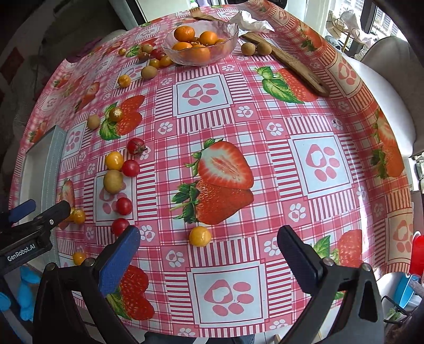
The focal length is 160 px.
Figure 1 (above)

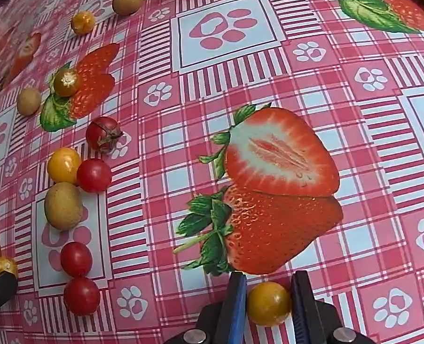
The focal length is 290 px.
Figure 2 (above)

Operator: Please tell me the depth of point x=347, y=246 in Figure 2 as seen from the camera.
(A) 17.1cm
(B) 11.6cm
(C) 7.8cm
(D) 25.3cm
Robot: B
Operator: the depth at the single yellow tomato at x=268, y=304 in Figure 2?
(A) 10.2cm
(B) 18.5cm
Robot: A
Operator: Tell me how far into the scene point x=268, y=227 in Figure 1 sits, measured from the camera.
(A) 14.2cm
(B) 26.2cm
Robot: A
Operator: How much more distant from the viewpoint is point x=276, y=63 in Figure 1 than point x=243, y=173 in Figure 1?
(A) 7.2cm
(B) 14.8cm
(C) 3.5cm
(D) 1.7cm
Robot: C
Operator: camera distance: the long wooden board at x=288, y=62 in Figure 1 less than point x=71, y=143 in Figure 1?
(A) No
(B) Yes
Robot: B
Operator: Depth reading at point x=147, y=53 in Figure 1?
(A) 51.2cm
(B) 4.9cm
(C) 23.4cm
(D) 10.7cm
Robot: C
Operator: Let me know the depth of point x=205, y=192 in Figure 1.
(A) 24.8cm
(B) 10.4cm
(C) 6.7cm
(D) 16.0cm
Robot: D
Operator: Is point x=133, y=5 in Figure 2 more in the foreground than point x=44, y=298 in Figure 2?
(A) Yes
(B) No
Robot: B
